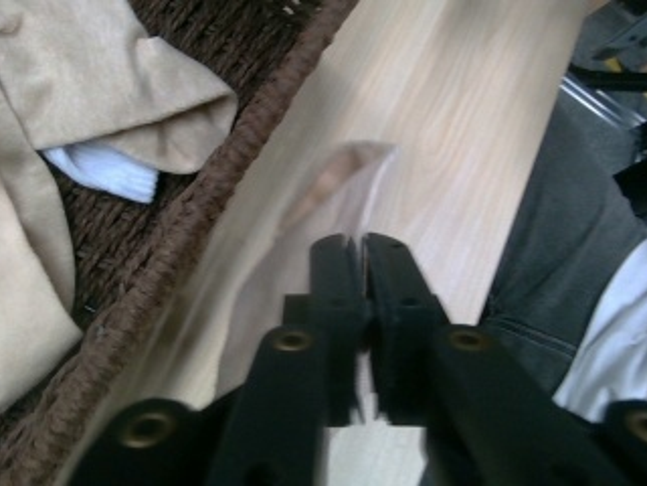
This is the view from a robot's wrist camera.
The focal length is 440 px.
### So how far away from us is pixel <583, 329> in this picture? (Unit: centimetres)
36.4

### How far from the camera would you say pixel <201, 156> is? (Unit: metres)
0.206

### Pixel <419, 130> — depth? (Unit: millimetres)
279

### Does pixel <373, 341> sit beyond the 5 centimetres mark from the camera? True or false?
true

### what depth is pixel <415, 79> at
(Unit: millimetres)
283

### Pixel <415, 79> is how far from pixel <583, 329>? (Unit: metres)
0.247

